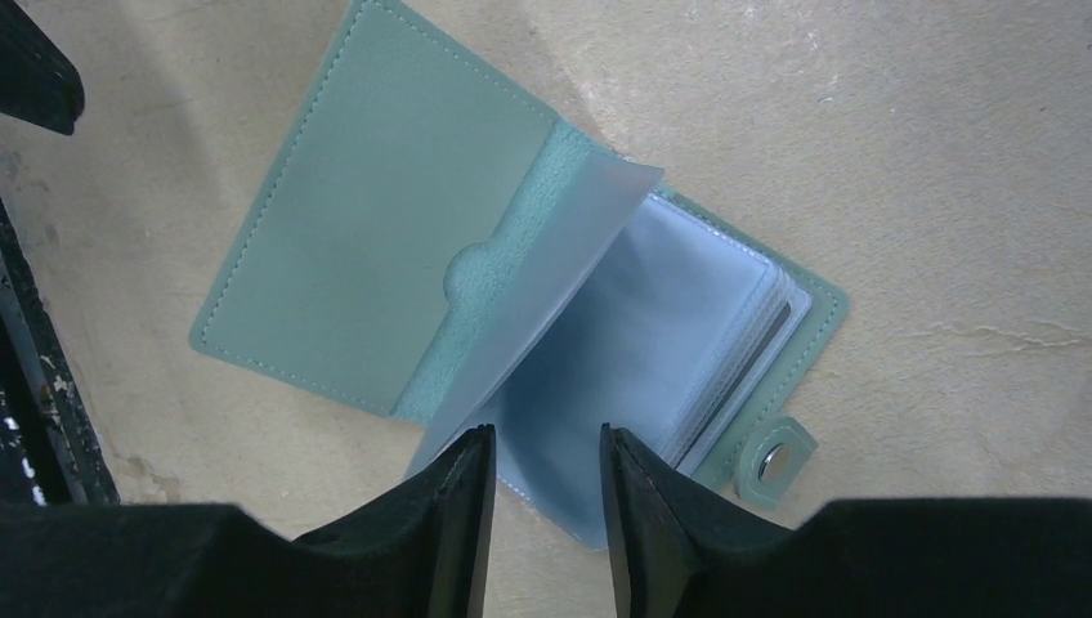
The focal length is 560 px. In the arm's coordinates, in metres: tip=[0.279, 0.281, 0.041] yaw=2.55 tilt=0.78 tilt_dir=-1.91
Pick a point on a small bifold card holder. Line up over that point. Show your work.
Small bifold card holder: pixel (475, 277)
Where the gripper would land: (557, 442)
Gap right in the picture: about -0.028 m
Gap up in the picture: about 0.049 m
Picture right, in the arm's axes = (cos(yaw), sin(yaw)) = (cos(2.55), sin(2.55)) = (-0.830, 0.558)
Picture up, in the arm's axes = (-sin(yaw), cos(yaw)) = (-0.558, -0.830)
Move = gap right * picture right + gap up * picture up = -0.028 * (-0.830, 0.558) + 0.049 * (-0.558, -0.830) = (-0.004, -0.056) m
Goal = tip + move = (0.279, 0.281) + (-0.004, -0.056) = (0.275, 0.225) m
Length of the move = sqrt((-0.004)^2 + (-0.056)^2) = 0.056 m
Already lined up (within 0.02 m)? 0.056 >= 0.02, so no
